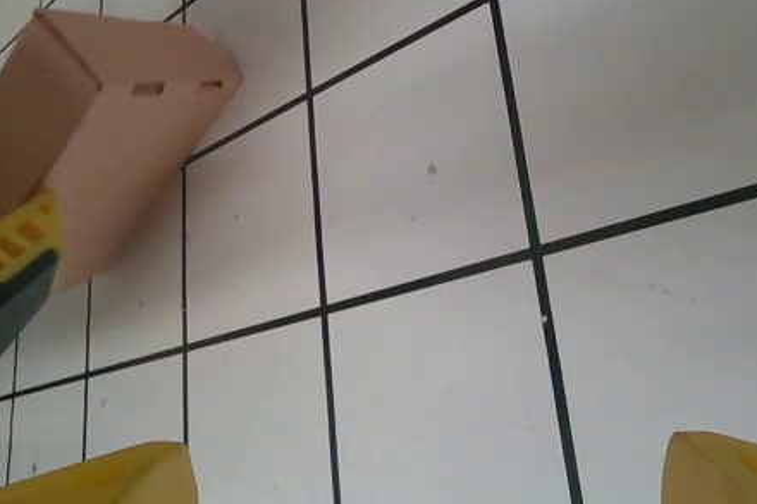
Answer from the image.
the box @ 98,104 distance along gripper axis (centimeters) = 18.7
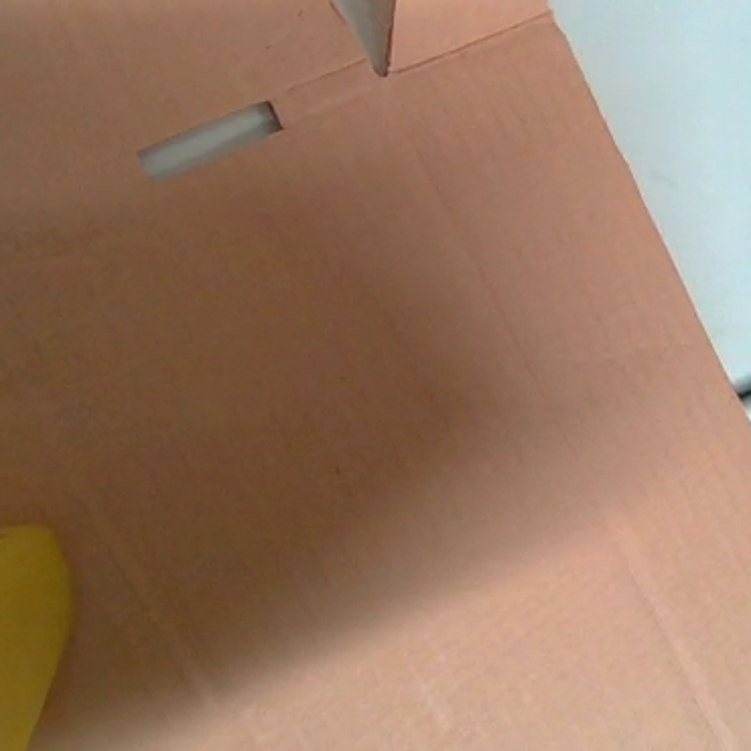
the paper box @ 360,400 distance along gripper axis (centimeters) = 2.5
